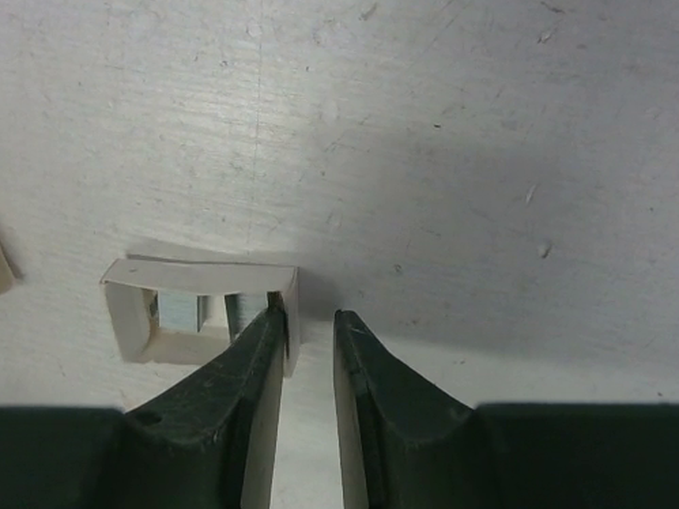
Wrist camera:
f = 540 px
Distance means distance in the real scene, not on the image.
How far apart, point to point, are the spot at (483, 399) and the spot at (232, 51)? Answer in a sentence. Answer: As the crow flies, the spot at (483, 399) to the spot at (232, 51) is 12.1 cm.
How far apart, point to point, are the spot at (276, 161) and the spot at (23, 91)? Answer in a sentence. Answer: As the crow flies, the spot at (276, 161) to the spot at (23, 91) is 6.8 cm.
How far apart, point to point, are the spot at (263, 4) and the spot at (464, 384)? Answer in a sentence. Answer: As the crow flies, the spot at (263, 4) to the spot at (464, 384) is 11.7 cm.
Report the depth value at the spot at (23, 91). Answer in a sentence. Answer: The spot at (23, 91) appears at a camera distance of 13.3 cm.
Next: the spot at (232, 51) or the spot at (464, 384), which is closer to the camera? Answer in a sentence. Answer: In this photo, of the spot at (232, 51) and the spot at (464, 384), the one closer to the camera is the spot at (232, 51).
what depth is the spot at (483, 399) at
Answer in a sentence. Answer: The spot at (483, 399) is at a depth of 16.4 cm.
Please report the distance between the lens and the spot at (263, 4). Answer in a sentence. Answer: Seen from the camera, the spot at (263, 4) lies at a depth of 11.5 cm.
